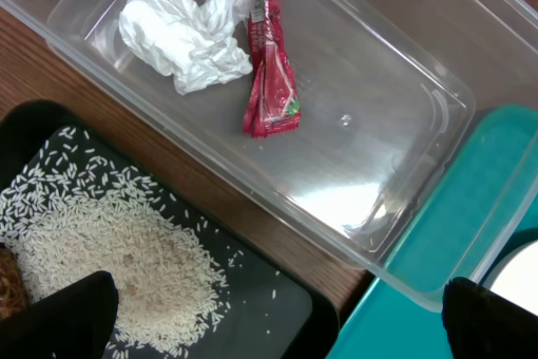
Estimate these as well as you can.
What left-right and up-down translation of the end effector aligns it with the black tray at x=303, y=310, leaving depth alone?
1.8 cm to the right, 15.4 cm down
Say how the jaws should travel, in their own frame, to arrive at the teal tray at x=391, y=328.
9.3 cm to the right, 17.5 cm down, 13.0 cm forward
Along the approach vector, what's the offset from the TCP to the white tissue at x=176, y=32?
16.6 cm
